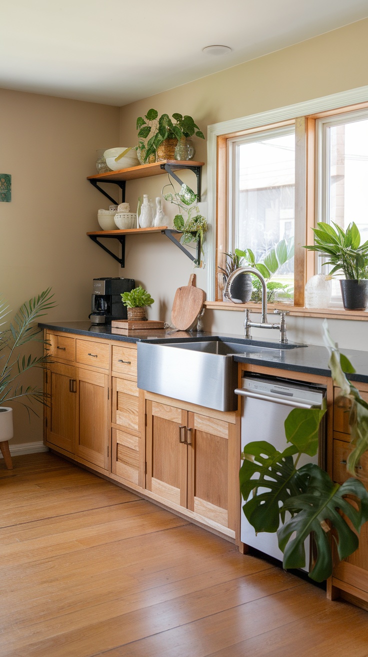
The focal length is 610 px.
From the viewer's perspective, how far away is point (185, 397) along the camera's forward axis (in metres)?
2.88

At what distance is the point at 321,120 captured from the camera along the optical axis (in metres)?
3.13

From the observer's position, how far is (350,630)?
2092 mm

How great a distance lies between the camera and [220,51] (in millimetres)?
3312

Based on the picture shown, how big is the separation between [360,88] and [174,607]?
2.37 m

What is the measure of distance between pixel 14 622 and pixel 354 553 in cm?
123

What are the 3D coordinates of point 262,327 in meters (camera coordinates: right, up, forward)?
(0.40, 0.00, 3.14)

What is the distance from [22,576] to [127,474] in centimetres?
103

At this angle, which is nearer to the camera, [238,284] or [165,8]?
[165,8]

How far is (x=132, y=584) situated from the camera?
2.42 m

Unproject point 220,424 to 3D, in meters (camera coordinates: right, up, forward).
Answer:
(0.16, -0.44, 2.76)

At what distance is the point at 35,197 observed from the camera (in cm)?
433

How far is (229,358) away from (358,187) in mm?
1115

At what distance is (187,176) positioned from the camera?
12.8 feet

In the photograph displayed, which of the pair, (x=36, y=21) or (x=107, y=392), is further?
(x=107, y=392)

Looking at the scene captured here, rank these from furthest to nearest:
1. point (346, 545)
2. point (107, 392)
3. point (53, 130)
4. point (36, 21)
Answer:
point (53, 130) → point (107, 392) → point (36, 21) → point (346, 545)

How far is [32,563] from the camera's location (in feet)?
8.55

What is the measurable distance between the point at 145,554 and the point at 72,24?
8.40 ft

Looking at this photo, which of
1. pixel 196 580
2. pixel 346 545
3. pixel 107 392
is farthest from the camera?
pixel 107 392

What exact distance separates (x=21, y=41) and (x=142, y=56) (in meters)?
0.66

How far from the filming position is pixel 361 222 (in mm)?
2984

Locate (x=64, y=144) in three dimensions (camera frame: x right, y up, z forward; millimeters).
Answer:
(-869, 1335, 4426)

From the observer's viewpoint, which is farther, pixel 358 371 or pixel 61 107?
pixel 61 107
